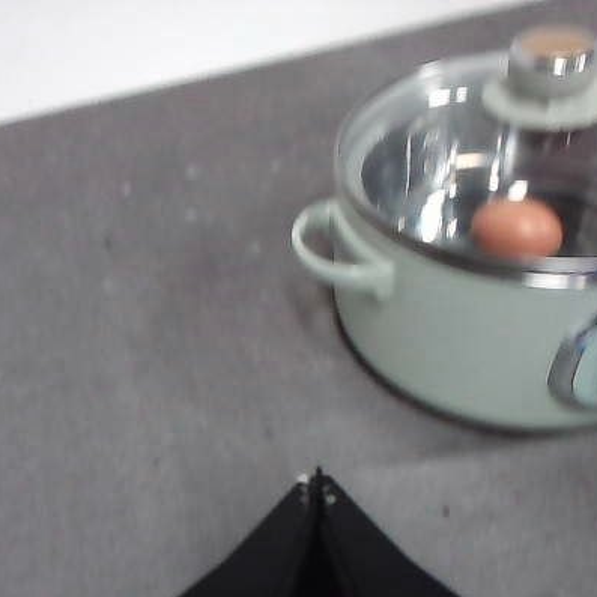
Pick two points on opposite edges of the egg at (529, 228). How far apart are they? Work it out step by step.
Actual size ≈ 5.4 cm
Edges: (472, 228), (561, 228)
Size in pixels = 561 - 472 = 89 px
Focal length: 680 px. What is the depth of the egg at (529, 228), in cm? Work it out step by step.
Distance from the camera = focal length * actual size / size in pixels = 680 * 5.4 / 89 = 41.3 cm
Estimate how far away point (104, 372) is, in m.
0.49
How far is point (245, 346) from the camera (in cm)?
49.2
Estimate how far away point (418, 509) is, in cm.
39.6
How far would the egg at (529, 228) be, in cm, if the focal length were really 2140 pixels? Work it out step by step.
Distance from the camera = focal length * actual size / size in pixels = 2140 * 5.4 / 89 = 129.8 cm
